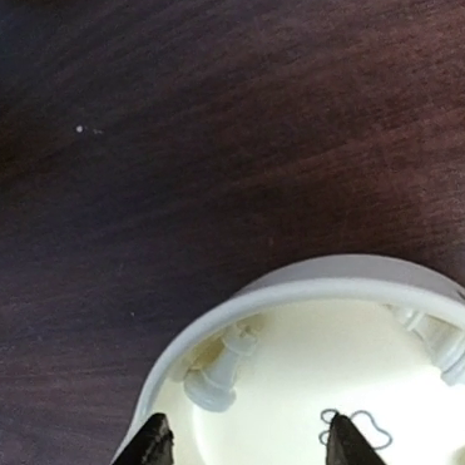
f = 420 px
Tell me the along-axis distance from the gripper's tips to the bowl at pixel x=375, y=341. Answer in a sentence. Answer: The remaining forward travel before the fingers are even with the bowl at pixel x=375, y=341 is 30 millimeters.
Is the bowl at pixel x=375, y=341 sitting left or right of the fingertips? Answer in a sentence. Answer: The lateral correction needed for the bowl at pixel x=375, y=341 is to the right.
